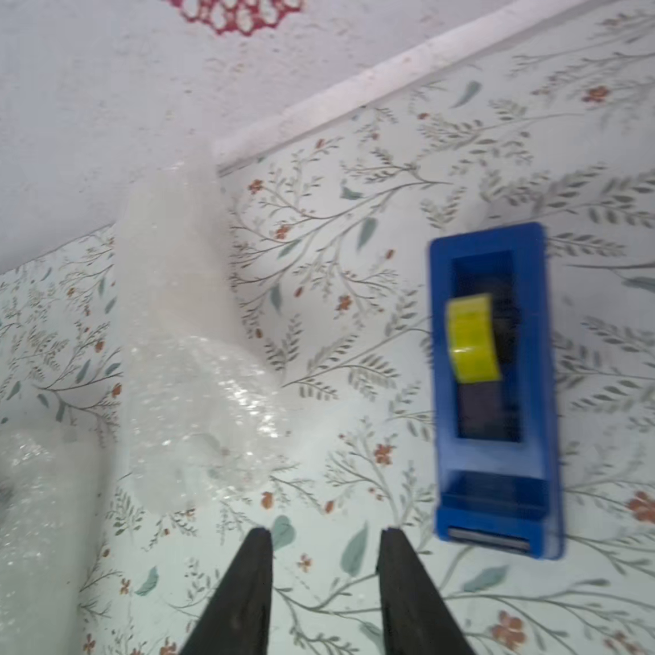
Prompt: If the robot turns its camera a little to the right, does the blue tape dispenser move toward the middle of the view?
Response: yes

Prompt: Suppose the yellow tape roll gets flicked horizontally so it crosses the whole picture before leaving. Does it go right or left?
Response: left

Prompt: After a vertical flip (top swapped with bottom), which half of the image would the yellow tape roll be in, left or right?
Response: right

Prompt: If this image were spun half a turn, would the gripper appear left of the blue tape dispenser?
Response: no

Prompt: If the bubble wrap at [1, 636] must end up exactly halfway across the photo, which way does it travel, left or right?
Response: right

